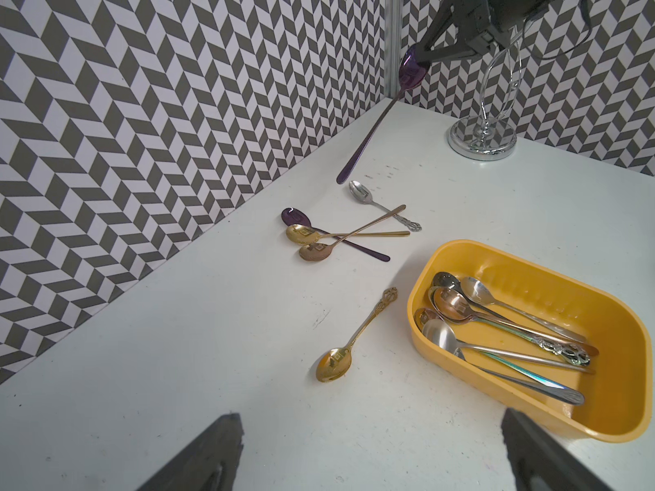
### Tell me which is closer to the gripper: the dark purple spoon at (x=294, y=217) or the gold spoon at (x=335, y=363).
the gold spoon

